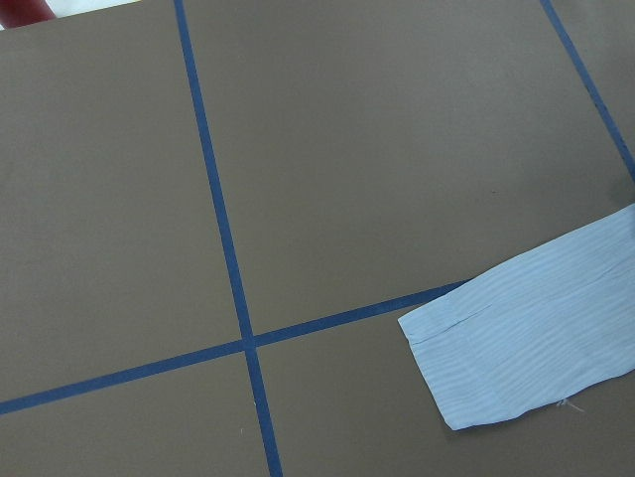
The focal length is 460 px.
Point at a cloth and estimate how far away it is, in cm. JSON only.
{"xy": [539, 328], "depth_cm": 40.4}
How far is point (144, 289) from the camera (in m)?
0.419
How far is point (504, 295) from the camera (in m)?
0.414
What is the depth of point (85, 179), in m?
0.453
